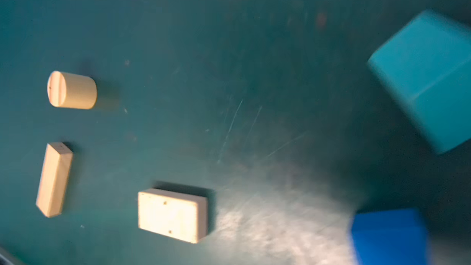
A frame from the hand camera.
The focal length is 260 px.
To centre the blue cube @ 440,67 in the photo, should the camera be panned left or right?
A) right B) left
A)

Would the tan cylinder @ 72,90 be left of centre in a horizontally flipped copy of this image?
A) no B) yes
A)

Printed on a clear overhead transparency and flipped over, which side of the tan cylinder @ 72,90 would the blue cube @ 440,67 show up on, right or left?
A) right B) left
B)

